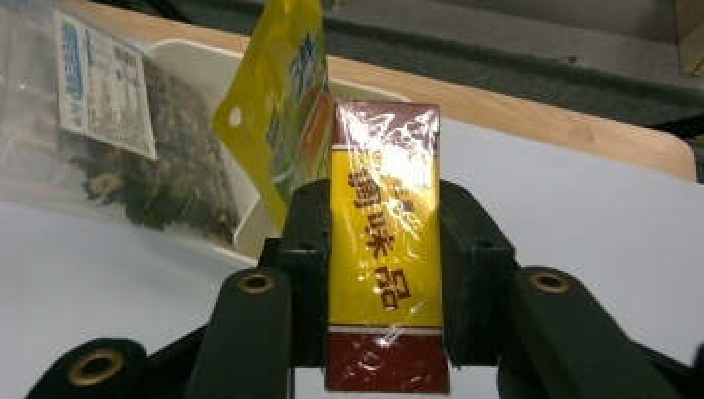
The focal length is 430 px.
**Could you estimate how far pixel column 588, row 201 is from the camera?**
Looks like 36.8 cm.

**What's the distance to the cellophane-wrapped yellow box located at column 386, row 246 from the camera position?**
About 9.3 cm from the camera.

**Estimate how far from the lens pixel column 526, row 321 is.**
About 6.5 cm from the camera.

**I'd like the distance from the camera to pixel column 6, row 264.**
Estimated at 33.9 cm.

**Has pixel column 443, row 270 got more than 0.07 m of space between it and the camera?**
yes

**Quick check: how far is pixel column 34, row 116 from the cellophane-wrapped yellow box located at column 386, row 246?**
That's roughly 20.4 cm.

